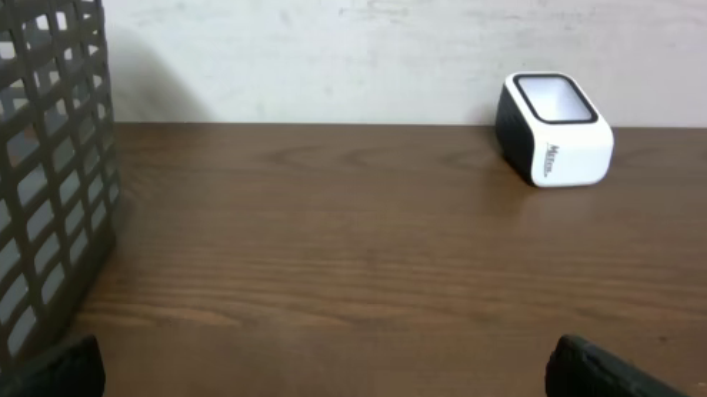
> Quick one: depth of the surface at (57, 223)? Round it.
That's 10 in.
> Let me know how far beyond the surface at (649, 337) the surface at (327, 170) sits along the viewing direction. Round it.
7 in farther.
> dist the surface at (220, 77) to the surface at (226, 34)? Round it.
Looks like 2 in.
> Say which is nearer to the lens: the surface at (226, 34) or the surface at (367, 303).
The surface at (367, 303) is nearer.
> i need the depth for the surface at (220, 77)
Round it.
The surface at (220, 77) sits about 23 in away.
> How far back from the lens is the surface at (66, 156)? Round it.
Roughly 10 in from the viewpoint.
